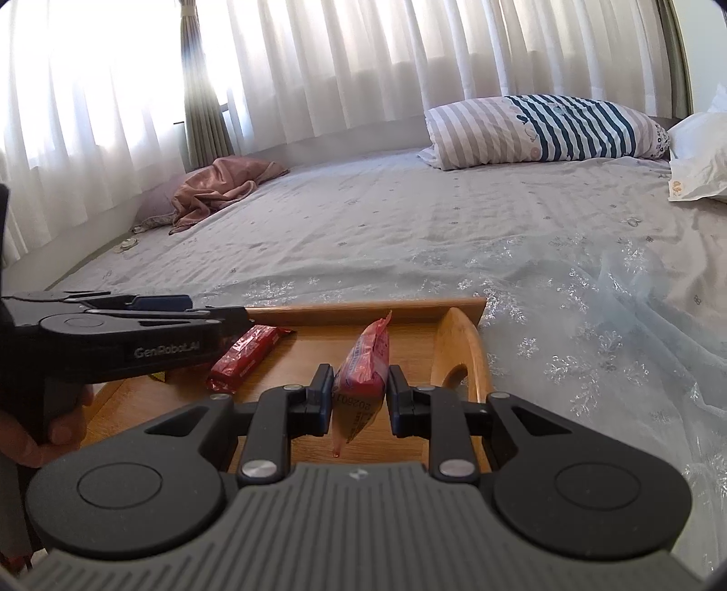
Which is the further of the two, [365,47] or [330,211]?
[365,47]

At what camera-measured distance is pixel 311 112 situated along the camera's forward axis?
140.5cm

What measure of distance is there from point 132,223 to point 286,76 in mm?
962

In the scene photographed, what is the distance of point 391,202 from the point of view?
674 mm

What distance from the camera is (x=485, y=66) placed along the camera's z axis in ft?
3.670

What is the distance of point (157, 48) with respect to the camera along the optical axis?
3.511 ft

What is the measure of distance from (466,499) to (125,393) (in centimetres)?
33.2

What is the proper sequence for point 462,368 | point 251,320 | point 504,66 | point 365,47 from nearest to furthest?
point 462,368 < point 251,320 < point 504,66 < point 365,47

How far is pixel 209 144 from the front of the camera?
139.9 cm

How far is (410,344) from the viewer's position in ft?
0.840

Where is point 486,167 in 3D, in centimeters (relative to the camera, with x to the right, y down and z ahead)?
(35.5, -34.0, 85.6)

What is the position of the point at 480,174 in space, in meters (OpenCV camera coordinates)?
(0.305, -0.289, 0.784)

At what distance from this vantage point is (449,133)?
887 mm

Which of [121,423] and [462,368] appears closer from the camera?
[462,368]

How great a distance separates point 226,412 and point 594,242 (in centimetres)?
33.8

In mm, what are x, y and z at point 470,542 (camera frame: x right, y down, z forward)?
(17, 38, 38)

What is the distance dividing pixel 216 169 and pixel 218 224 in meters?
0.573

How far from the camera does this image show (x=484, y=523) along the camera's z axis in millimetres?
42

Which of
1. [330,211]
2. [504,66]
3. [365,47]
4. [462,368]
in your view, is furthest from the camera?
[365,47]

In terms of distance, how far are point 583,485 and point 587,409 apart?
0.523 feet

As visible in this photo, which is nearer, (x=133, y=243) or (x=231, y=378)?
(x=231, y=378)

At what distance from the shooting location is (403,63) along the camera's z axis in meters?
1.209

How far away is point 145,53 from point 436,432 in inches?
68.67
